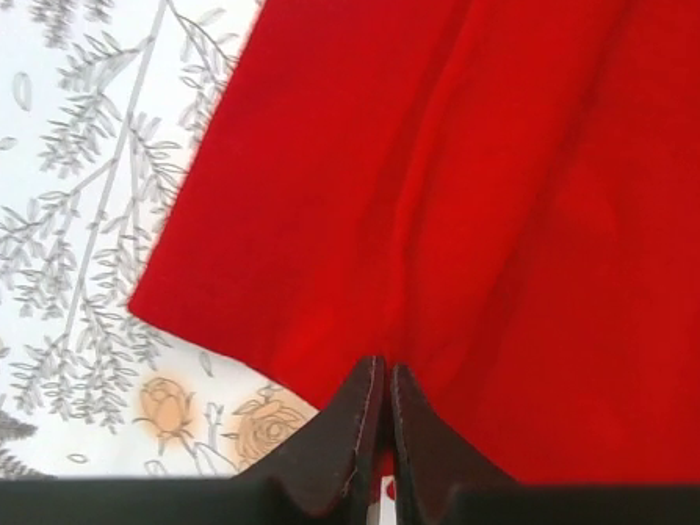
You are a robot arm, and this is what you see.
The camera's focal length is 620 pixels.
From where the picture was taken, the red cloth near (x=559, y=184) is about 18 centimeters away.
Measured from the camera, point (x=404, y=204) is 19 centimeters away.
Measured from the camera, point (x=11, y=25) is 21 centimeters away.
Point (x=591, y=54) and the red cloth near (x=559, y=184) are 4 centimeters apart.
